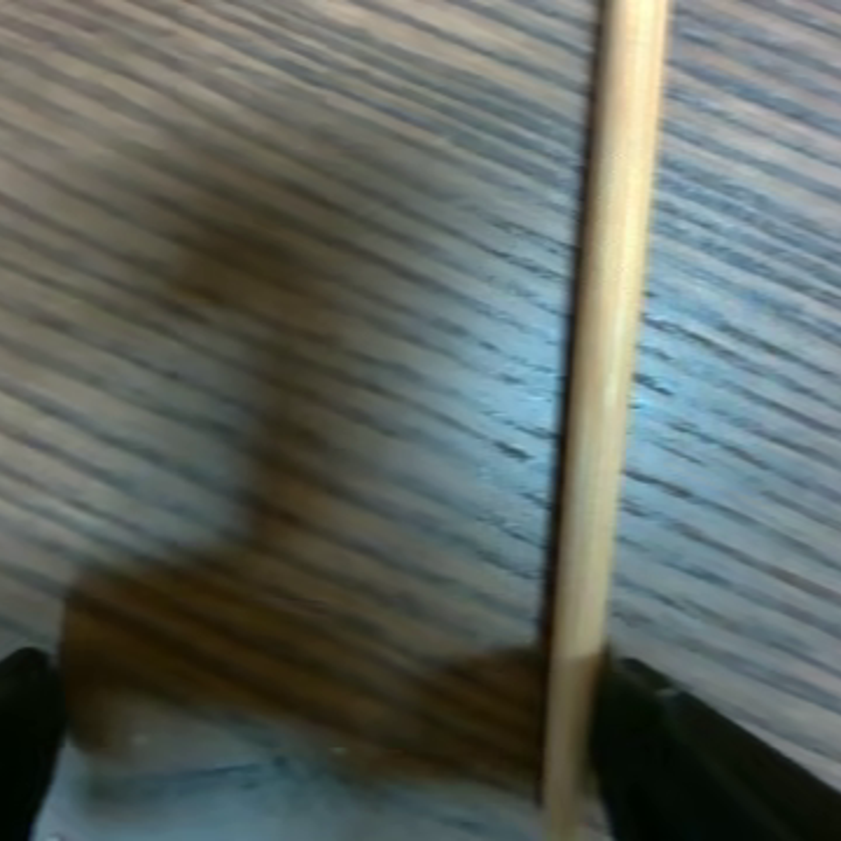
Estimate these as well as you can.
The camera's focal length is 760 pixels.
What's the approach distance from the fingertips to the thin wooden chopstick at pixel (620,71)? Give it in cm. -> Roughly 3.4 centimeters
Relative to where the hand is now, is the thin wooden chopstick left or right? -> Right
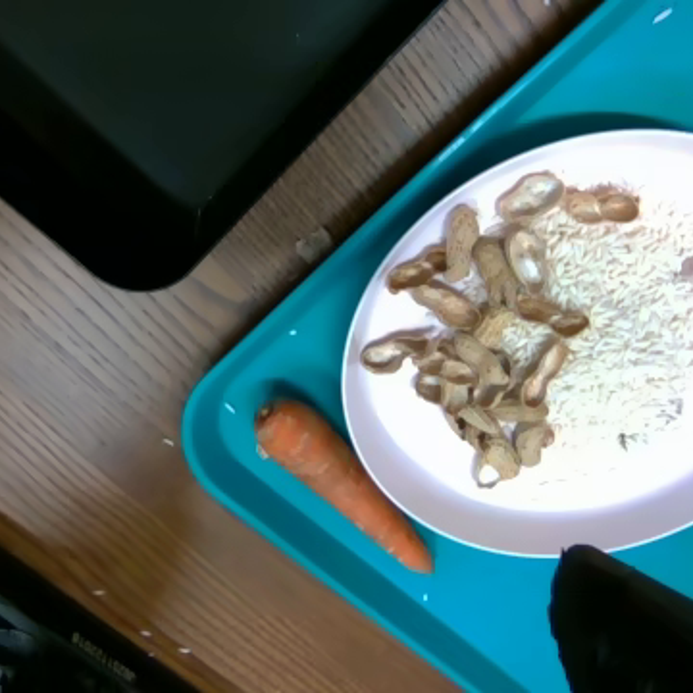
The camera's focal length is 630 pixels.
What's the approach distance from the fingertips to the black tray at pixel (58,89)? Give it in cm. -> Roughly 17.7 centimeters
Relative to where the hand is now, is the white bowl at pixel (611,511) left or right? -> Right
